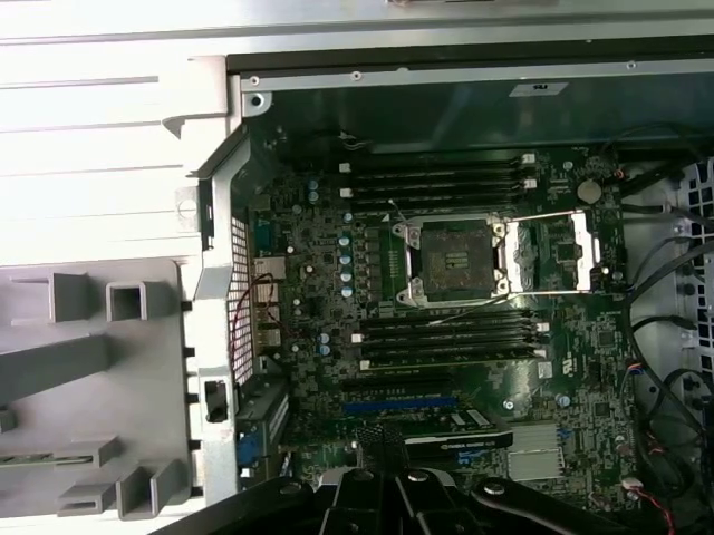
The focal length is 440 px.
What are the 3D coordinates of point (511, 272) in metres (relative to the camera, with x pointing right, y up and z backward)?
(0.126, 0.000, -0.356)

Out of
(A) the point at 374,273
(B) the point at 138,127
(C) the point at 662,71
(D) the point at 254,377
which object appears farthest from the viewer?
(B) the point at 138,127

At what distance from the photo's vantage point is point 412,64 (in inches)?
8.51

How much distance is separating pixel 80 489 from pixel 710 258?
54.0 cm

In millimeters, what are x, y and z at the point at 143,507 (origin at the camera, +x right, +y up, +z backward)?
(-163, -182, -338)

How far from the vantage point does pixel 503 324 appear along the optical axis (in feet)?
1.184

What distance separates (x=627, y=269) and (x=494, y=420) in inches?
7.26

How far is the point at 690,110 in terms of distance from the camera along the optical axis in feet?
0.980

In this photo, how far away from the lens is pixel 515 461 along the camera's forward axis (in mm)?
357

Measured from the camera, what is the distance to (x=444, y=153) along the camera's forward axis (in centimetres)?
36.6

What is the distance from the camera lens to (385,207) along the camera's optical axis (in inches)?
14.32

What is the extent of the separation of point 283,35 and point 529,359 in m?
0.347

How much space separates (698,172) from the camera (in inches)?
14.33

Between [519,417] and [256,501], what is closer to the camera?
[256,501]

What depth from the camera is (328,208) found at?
0.363 meters

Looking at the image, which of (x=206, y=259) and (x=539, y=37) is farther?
(x=539, y=37)

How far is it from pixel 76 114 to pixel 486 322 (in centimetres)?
39.5

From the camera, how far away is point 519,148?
0.367 meters

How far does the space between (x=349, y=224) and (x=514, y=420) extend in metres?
0.211

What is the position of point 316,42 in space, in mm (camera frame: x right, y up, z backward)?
(-34, 202, -388)

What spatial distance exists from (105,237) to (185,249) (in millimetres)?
70

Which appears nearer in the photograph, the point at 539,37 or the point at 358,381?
the point at 358,381

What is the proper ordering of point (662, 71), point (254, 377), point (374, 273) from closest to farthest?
point (662, 71)
point (254, 377)
point (374, 273)
